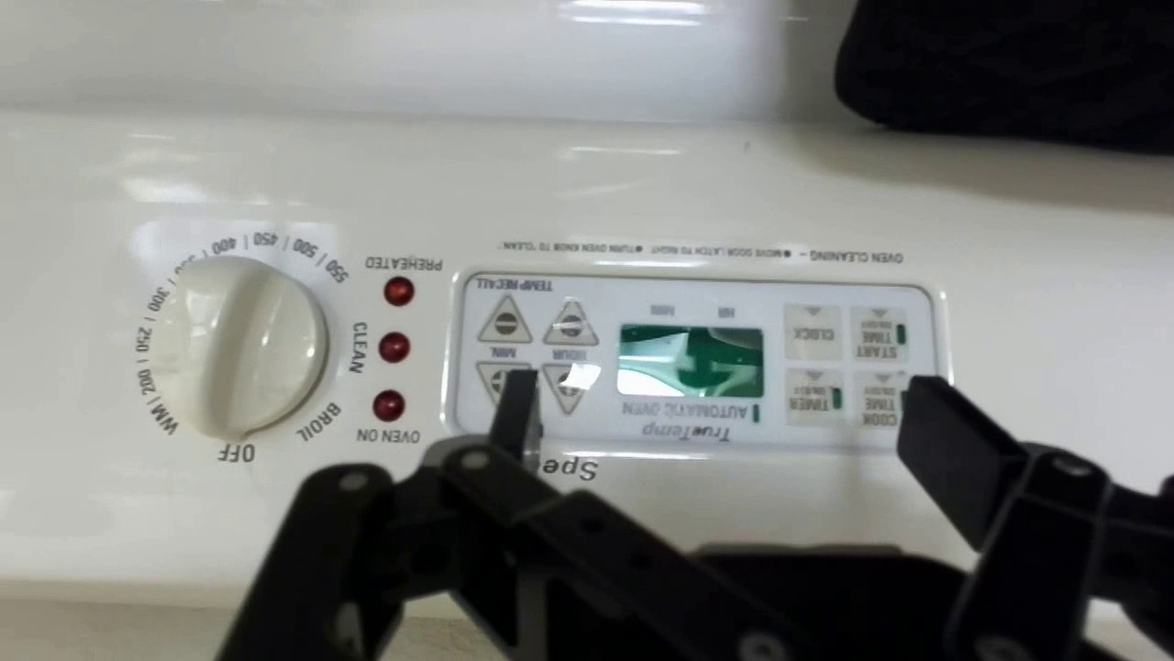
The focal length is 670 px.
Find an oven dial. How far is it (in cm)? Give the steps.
Pixel: (243, 343)
Edge pixels: (192, 427), (275, 269)
Apparent size = √((275 - 192)² + (427 - 269)²) = 178 px
Real size ≈ 5.0 cm
Depth = focal length × real size / apparent size = 670 × 5.0 / 178 = 18.8 cm
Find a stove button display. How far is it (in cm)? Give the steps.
Pixel: (692, 312)
Edge pixels: (451, 355), (944, 375)
Apparent size = √((944 - 451)² + (375 - 355)²) = 493 px
Real size ≈ 15.0 cm
Depth = focal length × real size / apparent size = 670 × 15.0 / 493 = 20.4 cm
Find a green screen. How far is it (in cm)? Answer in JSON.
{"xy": [692, 360], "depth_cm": 20.6}
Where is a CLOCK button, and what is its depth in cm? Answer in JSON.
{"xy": [812, 331], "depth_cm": 20.7}
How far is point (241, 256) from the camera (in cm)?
21.2
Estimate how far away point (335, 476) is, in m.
0.107
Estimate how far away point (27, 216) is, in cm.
21.6
